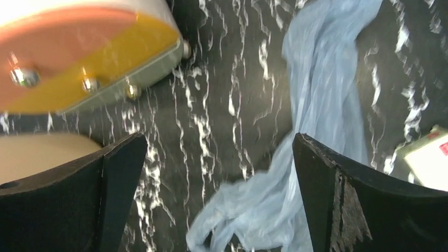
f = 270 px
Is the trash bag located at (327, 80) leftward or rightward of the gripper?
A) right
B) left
A)
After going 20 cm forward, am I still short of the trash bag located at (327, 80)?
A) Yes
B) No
B)
